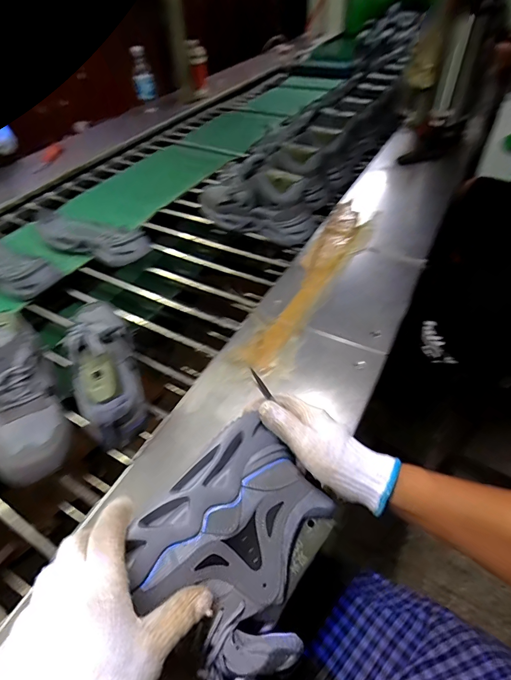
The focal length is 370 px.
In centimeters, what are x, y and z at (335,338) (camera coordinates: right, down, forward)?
(13.0, -0.3, 59.1)

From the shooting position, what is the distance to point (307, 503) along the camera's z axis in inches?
14.11

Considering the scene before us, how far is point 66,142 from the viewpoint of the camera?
1.209 meters

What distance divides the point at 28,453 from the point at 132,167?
1026 mm

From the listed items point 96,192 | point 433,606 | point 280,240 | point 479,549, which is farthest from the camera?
point 96,192

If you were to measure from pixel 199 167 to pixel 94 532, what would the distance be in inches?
44.34

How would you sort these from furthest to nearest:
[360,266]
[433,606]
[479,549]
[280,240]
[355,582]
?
[280,240], [360,266], [355,582], [433,606], [479,549]

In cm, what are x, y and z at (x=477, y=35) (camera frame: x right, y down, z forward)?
(49.4, -67.8, 81.2)

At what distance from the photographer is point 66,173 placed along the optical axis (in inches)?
46.60

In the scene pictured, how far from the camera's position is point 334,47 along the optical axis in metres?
2.254

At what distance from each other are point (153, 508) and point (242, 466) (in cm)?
8.8

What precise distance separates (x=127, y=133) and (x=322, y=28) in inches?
64.69

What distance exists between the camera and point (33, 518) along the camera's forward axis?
0.963 metres

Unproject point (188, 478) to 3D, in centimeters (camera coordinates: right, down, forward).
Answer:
(-6.2, 12.9, 33.8)

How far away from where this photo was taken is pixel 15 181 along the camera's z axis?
3.714 ft

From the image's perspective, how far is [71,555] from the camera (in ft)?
0.913

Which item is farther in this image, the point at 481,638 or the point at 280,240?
the point at 280,240

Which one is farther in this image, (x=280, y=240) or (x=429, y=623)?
(x=280, y=240)

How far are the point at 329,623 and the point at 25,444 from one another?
44.5 centimetres

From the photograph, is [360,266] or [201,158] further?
[201,158]

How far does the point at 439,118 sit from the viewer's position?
1038 mm

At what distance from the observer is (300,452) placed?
1.213ft

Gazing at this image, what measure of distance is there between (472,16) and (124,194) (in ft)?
3.160
